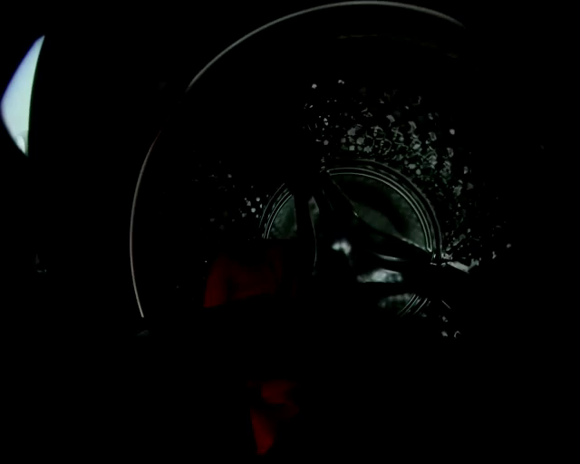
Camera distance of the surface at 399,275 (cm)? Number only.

29.1

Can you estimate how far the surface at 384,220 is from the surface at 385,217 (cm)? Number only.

0.8

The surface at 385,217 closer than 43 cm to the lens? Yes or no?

Yes.

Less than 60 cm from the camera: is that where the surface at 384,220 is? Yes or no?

Yes.

